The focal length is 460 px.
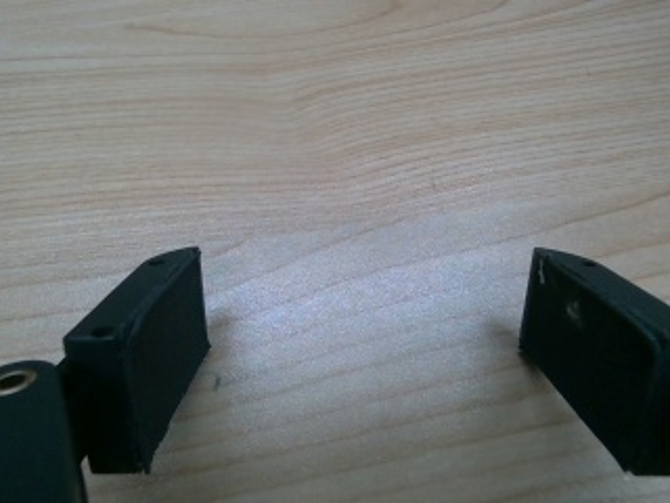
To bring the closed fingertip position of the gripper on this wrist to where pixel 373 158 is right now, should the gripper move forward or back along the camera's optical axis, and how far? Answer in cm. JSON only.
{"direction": "forward", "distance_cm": 2.1}

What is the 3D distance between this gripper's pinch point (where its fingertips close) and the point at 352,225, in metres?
0.02

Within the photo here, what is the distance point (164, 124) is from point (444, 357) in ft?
0.35

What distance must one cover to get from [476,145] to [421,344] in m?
0.07

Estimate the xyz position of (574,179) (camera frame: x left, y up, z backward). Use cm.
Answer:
(-7.0, 2.1, -13.4)

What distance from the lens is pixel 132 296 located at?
0.07m

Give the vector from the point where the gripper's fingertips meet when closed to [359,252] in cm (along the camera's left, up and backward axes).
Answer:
(-0.1, 0.7, -0.6)

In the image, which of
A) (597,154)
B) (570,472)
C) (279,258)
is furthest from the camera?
(597,154)

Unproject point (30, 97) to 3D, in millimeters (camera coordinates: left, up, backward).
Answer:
(98, 49, -141)

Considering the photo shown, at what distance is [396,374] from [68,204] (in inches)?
3.92

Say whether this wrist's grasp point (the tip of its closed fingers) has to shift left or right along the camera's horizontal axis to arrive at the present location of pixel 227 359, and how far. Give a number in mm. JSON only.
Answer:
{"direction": "left", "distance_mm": 31}

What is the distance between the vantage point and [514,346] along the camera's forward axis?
0.11m

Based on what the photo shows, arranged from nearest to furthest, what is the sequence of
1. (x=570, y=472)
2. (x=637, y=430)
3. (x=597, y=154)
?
(x=637, y=430)
(x=570, y=472)
(x=597, y=154)

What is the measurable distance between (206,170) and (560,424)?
0.11 m

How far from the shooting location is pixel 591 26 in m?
0.17

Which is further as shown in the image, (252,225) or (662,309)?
(252,225)

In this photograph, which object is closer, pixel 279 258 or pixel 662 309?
pixel 662 309

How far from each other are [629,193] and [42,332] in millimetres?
161

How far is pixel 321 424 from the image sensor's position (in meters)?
0.10

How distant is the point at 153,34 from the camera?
157 millimetres

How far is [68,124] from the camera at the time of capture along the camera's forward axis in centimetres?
13.7

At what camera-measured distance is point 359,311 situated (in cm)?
11.2

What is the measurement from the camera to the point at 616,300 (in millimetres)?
73

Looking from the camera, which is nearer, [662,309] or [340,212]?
[662,309]

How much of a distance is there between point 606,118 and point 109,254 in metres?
0.15

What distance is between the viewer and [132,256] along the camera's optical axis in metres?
0.12

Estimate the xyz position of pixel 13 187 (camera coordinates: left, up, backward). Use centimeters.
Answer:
(9.2, 1.8, -12.5)
